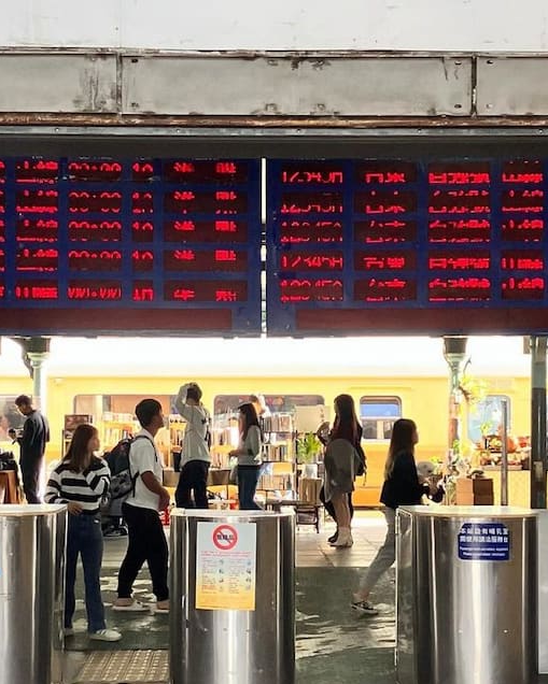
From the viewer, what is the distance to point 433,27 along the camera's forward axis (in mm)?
6218

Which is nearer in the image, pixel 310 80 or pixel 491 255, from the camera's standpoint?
pixel 310 80

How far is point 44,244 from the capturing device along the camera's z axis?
24.2 ft

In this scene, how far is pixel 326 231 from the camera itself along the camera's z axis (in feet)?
24.7

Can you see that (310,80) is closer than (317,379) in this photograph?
Yes

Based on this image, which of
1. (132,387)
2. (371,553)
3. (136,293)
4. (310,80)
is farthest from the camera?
(132,387)

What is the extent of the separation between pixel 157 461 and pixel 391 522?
2.02 meters

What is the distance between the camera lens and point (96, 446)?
9.83m

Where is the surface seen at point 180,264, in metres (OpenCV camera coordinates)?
(-0.52, -0.44, 7.43)

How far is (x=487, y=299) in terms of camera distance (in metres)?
7.53

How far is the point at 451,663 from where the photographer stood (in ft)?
22.9

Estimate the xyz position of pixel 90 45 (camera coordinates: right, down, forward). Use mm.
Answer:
(-837, -1353, 6097)

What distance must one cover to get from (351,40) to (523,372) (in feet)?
54.9

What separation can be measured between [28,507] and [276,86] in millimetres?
2867

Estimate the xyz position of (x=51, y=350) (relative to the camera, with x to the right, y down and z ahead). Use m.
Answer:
(-3.23, 0.12, 19.12)

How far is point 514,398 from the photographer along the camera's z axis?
22.5 m

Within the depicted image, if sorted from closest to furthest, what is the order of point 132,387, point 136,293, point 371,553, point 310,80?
point 310,80 → point 136,293 → point 371,553 → point 132,387

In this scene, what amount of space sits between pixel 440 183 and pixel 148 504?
3.80m

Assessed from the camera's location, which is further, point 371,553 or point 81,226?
point 371,553

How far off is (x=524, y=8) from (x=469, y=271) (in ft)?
5.62

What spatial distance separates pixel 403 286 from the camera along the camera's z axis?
751 centimetres

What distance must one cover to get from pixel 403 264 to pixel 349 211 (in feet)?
1.40

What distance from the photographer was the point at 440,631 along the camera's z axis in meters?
7.01
